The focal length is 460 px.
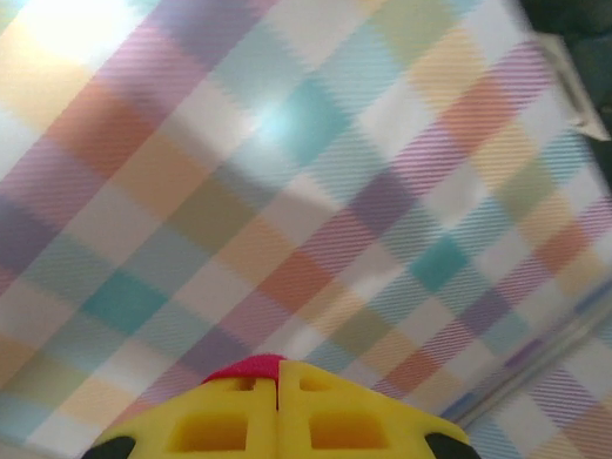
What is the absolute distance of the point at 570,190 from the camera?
78.0 cm

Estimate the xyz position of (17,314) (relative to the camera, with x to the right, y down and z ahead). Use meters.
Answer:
(-0.381, 0.112, 0.584)

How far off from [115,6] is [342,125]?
297 millimetres

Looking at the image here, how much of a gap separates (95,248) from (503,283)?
2.235 feet

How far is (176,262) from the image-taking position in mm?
620

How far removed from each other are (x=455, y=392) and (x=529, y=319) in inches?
8.25

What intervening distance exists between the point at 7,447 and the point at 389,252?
645 mm

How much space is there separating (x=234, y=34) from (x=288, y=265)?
33.0cm

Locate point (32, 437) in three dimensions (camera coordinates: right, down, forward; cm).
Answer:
(-42.3, 32.2, 69.0)

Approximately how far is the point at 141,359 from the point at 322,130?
430mm

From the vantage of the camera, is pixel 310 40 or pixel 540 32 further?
pixel 540 32

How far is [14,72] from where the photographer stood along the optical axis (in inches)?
17.66

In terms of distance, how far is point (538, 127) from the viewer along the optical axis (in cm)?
69.4

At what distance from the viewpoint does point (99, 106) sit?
1.611 ft

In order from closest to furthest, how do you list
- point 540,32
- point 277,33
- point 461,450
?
point 461,450
point 277,33
point 540,32

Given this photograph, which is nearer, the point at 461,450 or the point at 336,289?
the point at 461,450

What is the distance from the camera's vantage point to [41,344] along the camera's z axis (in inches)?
24.34

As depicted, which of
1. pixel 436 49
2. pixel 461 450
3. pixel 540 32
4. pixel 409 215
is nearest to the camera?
pixel 461 450

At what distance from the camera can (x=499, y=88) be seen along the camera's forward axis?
0.64 meters

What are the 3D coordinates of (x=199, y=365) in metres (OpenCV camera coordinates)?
(-0.169, 0.215, 0.725)

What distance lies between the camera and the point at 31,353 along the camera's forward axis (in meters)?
0.62

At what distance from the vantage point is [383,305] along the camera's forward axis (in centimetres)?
78.4
